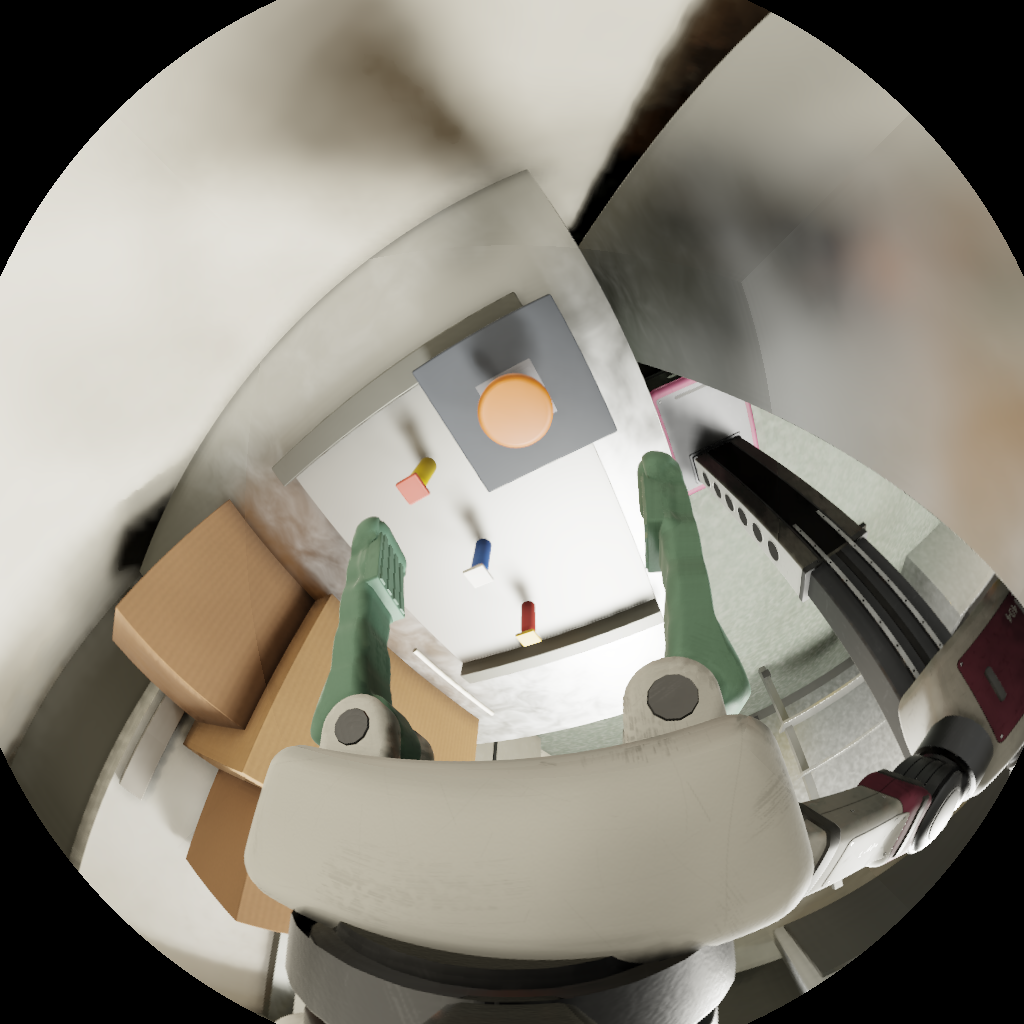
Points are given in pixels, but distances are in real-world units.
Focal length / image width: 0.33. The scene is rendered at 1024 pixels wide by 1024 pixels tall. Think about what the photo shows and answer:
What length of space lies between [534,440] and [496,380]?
0.045 meters

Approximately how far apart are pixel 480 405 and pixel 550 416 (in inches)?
1.74

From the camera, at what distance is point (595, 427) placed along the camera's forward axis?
0.840 ft

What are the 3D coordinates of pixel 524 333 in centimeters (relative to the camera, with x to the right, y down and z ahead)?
(0.9, -12.9, 22.2)

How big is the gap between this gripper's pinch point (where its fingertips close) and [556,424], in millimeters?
143

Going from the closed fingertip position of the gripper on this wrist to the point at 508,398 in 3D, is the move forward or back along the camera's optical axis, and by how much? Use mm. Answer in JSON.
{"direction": "forward", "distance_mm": 64}

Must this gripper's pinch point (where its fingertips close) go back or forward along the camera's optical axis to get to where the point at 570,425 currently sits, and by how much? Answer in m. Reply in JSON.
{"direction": "forward", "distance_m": 0.120}

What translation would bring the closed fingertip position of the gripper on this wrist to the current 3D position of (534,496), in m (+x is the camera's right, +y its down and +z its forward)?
(0.025, -0.018, 0.245)

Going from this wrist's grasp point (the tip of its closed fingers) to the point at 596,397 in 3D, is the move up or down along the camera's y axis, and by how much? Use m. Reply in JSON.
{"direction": "up", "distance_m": 0.088}

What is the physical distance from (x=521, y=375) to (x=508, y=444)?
0.148ft

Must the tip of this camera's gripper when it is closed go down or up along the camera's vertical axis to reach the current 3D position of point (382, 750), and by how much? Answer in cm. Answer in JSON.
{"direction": "down", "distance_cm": 4.6}

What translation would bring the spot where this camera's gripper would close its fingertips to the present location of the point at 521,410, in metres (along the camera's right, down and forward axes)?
(0.006, -0.063, 0.068)

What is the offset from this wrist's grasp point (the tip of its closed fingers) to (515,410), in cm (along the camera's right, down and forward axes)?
(0.2, -6.3, 6.8)

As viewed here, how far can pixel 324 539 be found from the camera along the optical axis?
0.434m

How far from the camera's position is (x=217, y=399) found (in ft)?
0.960

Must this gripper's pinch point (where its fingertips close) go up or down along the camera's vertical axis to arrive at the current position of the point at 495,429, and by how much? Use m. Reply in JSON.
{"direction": "up", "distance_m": 0.053}

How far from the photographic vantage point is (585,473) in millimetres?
364

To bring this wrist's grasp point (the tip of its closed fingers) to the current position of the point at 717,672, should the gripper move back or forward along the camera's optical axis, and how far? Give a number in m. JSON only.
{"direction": "back", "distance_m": 0.085}

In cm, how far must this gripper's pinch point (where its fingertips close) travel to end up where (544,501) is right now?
25.0

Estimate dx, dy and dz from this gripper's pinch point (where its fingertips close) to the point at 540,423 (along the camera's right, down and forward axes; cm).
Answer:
(1.8, -5.6, 7.2)
